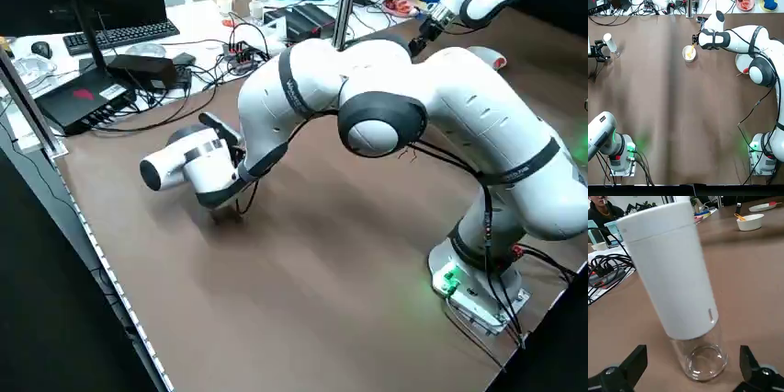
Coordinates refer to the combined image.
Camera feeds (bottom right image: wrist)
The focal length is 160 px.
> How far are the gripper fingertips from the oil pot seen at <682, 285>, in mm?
66 millimetres.
